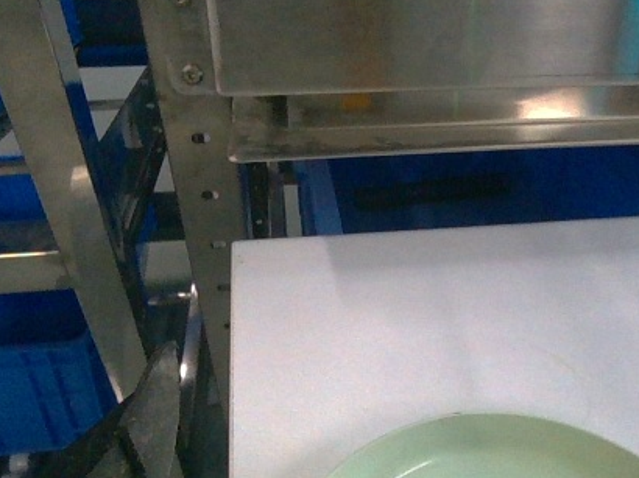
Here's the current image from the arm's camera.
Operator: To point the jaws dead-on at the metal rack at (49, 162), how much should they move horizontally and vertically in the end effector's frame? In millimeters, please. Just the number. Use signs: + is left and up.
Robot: [210, -75]
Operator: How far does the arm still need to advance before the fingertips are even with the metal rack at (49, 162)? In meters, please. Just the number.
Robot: 0.301
